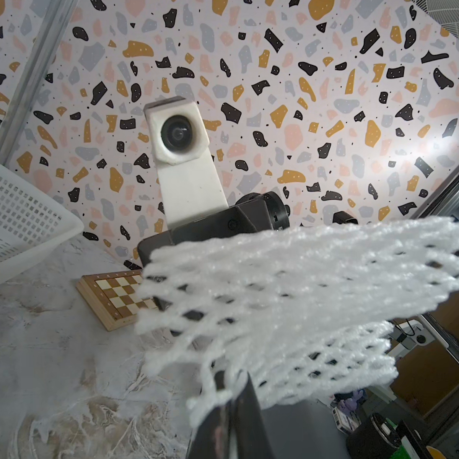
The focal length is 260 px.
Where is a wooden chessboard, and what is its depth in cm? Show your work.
Location: (106, 290)
Edges: (105, 273), (128, 324)
Span in pixels = √((128 - 105)² + (324 - 273)²) = 56 px
Real span ≈ 12.4 cm
Depth = focal length · real span / span in pixels = 260 · 12.4 / 56 = 57.6 cm
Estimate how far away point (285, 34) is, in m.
0.644
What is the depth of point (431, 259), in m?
0.088
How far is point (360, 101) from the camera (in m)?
0.667
